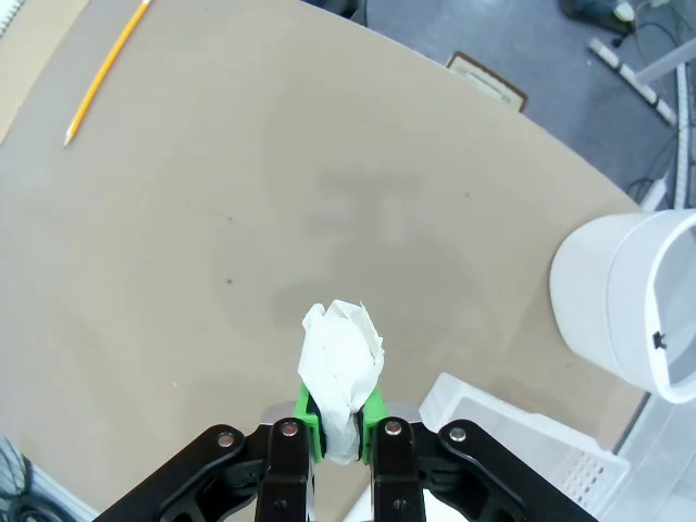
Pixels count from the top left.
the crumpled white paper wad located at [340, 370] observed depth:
12.2 cm
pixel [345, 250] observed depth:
32.4 cm
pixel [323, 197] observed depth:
32.0 cm
